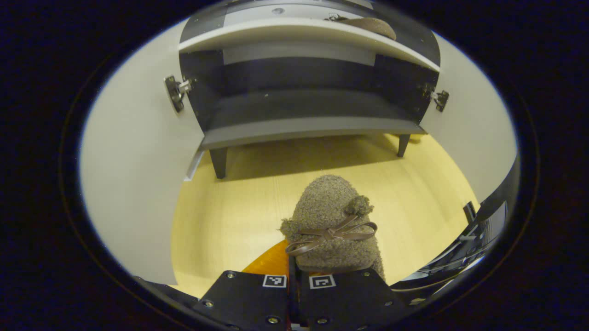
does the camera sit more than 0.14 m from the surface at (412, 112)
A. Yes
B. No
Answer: A
